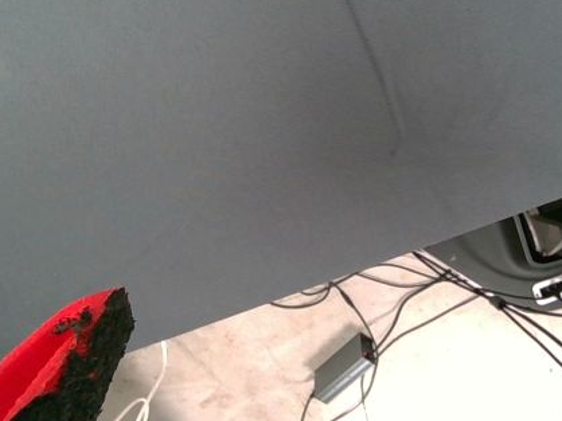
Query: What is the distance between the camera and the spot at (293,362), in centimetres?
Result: The depth of the spot at (293,362) is 160.7 centimetres.
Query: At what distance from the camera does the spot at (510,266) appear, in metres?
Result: In this image, the depth of the spot at (510,266) is roughly 0.995 metres.
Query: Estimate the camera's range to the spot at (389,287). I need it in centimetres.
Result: The distance from the camera to the spot at (389,287) is 144.3 centimetres.
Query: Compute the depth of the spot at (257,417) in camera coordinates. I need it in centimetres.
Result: The camera is separated from the spot at (257,417) by 173.9 centimetres.
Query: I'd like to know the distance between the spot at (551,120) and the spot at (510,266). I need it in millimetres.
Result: The actual distance between the spot at (551,120) and the spot at (510,266) is close to 810 millimetres.
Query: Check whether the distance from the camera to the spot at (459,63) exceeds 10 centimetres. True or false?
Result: True.
